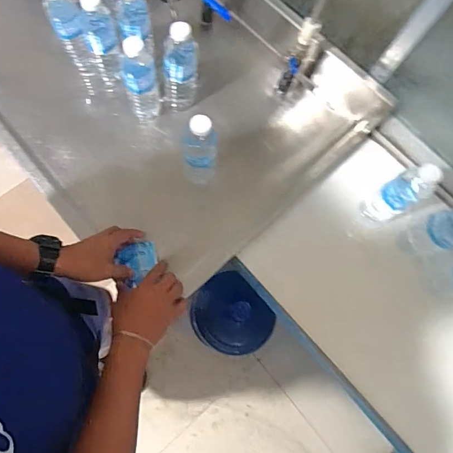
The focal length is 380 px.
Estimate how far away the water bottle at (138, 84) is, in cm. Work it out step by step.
Endpoints: (131, 36), (148, 121)
Actual span ~ 16.5 cm
Apparent span = sqrt((148 - 131)**2 + (121 - 36)**2) = 87 px
Depth = focal length * actual span / apparent span = 380 * 16.5 / 87 = 72.1 cm
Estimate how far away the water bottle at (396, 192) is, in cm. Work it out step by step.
Endpoints: (363, 217), (438, 167)
Actual span ~ 16.5 cm
Apparent span = sqrt((438 - 363)**2 + (217 - 167)**2) = 90 px
Depth = focal length * actual span / apparent span = 380 * 16.5 / 90 = 69.7 cm
